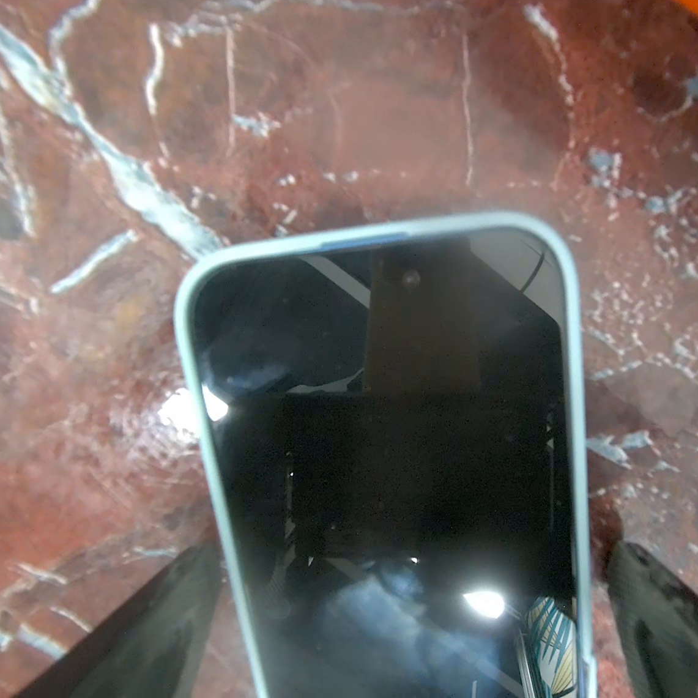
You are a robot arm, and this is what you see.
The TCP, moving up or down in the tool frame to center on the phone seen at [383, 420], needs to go 3.2 cm up.
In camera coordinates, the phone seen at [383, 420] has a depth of 8.8 cm.
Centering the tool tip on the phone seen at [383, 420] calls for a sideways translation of 0.6 cm to the left.
